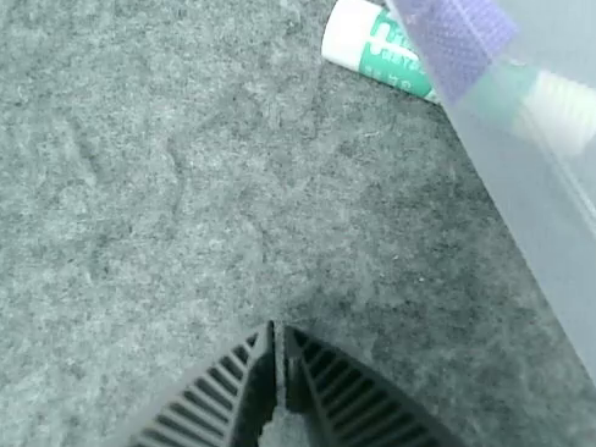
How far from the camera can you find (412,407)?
0.098 meters

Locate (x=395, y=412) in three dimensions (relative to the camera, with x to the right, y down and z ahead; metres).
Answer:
(0.018, 0.035, 0.100)

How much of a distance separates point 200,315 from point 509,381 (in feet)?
0.290

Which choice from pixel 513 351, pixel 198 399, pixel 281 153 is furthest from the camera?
pixel 281 153

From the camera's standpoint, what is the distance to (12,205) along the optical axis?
0.172m

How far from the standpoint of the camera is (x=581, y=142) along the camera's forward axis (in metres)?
0.162

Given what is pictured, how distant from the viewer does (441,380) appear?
14.9 centimetres

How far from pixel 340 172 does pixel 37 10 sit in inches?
4.64

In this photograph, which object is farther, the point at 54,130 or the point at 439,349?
the point at 54,130

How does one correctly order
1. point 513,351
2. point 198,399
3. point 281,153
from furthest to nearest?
point 281,153
point 513,351
point 198,399

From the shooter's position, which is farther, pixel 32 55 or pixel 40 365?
pixel 32 55

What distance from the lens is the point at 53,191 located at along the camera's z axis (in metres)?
0.173

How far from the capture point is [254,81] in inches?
7.13

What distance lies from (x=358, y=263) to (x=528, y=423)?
63 mm

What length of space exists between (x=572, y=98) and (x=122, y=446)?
6.03 inches

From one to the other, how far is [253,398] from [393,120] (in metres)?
0.101

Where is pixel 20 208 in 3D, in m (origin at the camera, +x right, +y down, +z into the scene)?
(-0.084, -0.004, 0.172)

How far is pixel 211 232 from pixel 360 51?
69mm

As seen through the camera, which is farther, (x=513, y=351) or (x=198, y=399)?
(x=513, y=351)

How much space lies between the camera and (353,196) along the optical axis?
167 millimetres

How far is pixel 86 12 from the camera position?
0.192m

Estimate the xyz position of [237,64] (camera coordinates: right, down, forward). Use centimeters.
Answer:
(-2.0, -5.2, 18.3)

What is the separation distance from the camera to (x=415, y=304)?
6.14 inches
